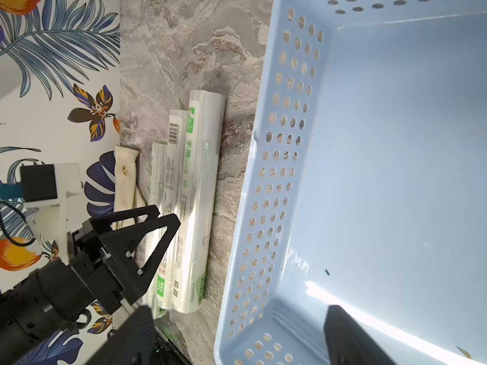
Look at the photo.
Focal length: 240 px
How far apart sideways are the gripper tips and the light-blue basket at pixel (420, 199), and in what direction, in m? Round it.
0.14 m right.
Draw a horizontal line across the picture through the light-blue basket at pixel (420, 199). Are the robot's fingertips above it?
No.
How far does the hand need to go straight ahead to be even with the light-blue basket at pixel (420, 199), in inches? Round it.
4 in.
